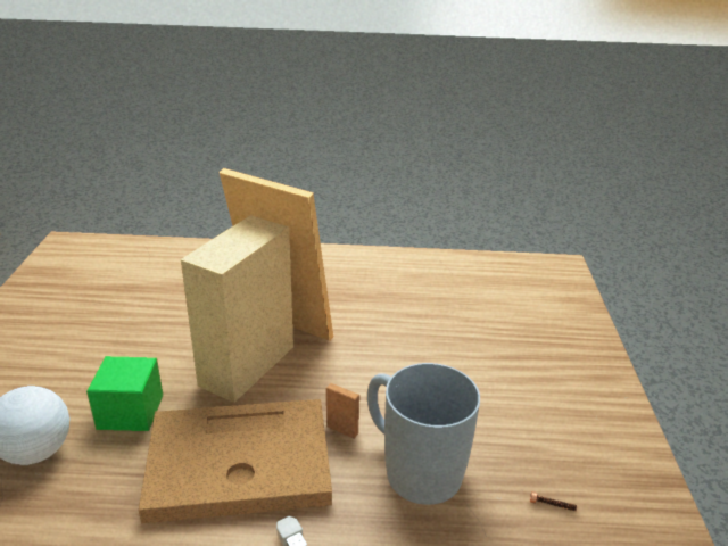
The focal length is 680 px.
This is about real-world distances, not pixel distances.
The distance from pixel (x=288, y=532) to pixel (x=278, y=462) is 68 millimeters.
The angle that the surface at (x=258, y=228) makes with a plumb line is 90 deg.
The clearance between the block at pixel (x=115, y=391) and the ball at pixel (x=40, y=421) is 19 millimeters.
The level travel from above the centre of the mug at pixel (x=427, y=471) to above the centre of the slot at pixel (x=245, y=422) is 169 millimeters.
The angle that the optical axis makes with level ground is 32 deg.
